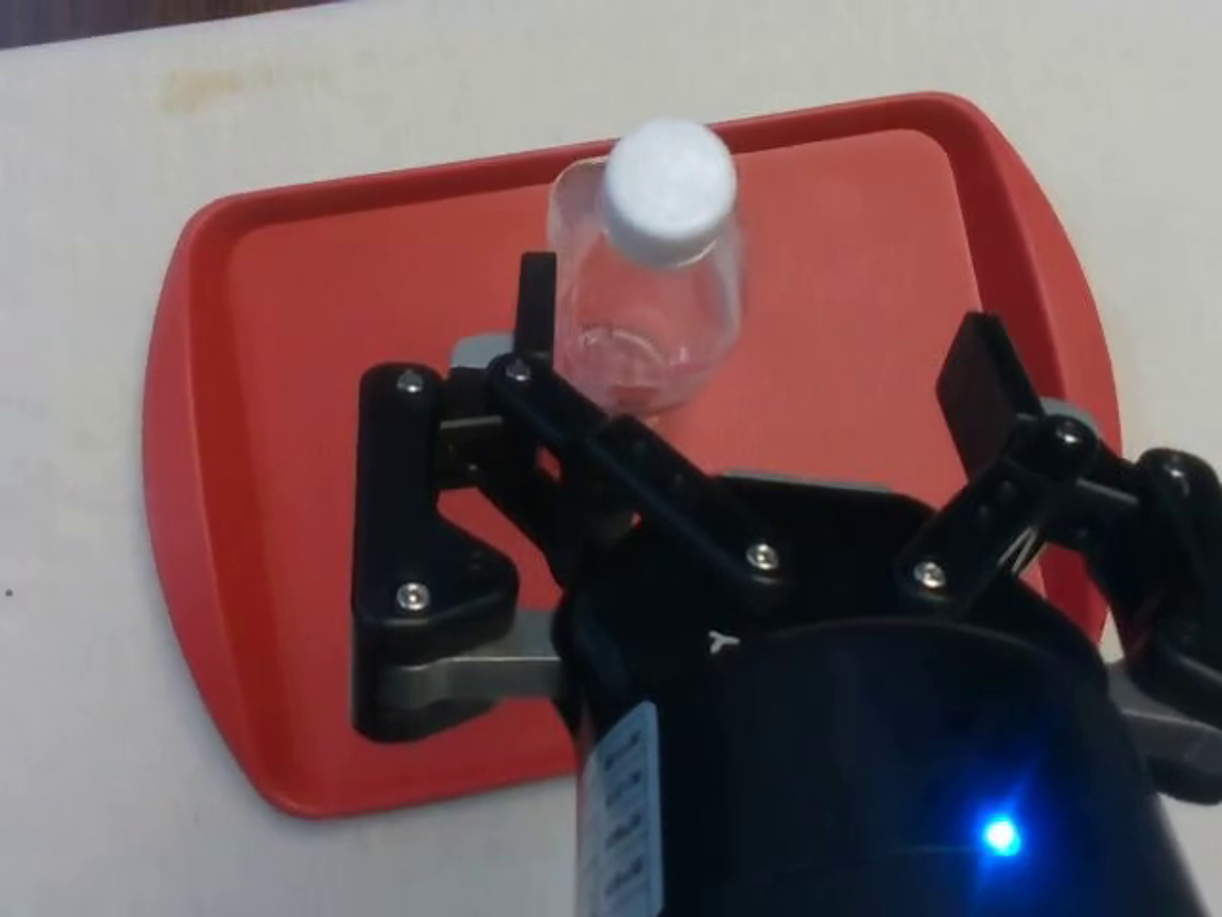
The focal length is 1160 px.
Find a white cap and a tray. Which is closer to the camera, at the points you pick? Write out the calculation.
White cap: pixel (669, 182), depth ≈ 27.7 cm
Tray: pixel (892, 214), depth ≈ 51.8 cm
Depths: 27.7 < 51.8
Closer to the camera: white cap
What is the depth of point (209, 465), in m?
0.471
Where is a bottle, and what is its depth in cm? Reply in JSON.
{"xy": [642, 228], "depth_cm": 27.7}
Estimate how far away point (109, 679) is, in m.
0.481
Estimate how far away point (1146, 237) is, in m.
0.522
